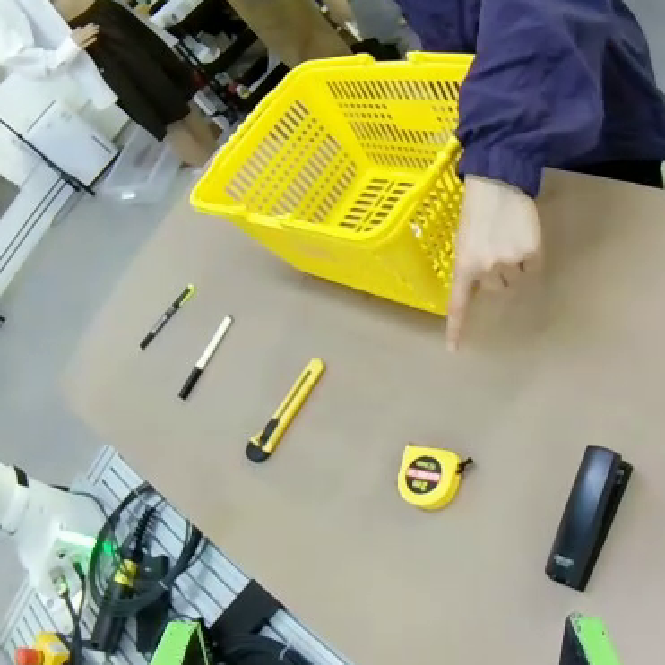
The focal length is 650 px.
### Whats the length of the black stapler @ (601, 479)
Give it in inches. Just the number.
4.5

### I want to know how far the black stapler @ (601, 479) is from the camera. Give it in inches. Just the number.
19.8

### how far away is the black stapler @ (601, 479) from the tape measure @ (427, 483)
Give it in inches. Just the number.
7.0

